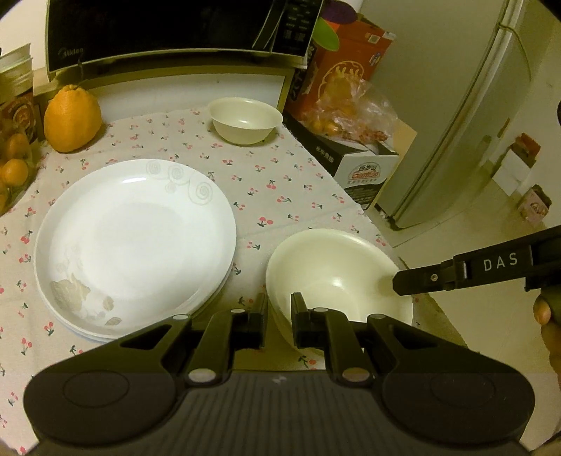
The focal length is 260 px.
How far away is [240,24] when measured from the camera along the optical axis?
29.5cm

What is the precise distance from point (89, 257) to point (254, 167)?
231mm

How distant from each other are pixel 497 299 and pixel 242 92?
121.0 cm

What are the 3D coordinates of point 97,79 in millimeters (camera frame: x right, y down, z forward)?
(-292, -257, 284)

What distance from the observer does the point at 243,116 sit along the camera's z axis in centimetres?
39.3

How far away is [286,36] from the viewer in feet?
1.15

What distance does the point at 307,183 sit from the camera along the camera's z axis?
1.103 feet

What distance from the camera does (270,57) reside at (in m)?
0.46

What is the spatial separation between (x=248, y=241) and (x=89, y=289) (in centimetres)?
15.3

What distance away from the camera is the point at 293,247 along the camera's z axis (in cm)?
20.1

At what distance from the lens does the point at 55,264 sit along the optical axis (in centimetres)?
15.1

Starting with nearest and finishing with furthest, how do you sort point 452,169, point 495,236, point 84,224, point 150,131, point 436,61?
1. point 84,224
2. point 150,131
3. point 436,61
4. point 452,169
5. point 495,236

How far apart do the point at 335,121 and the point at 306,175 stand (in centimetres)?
33.7

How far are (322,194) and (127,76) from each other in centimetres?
37.1

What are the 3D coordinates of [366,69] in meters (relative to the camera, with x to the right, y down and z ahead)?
(0.255, -0.488, 0.607)

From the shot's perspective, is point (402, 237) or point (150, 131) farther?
point (402, 237)

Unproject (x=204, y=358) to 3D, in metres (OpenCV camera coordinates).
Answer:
(-0.021, 0.034, 0.066)

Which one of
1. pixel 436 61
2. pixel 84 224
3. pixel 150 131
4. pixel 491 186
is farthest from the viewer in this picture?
pixel 491 186

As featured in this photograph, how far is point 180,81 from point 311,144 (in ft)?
1.24

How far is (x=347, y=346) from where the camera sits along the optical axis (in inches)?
2.87

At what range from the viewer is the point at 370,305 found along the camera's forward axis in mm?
197

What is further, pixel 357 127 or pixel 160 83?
pixel 357 127
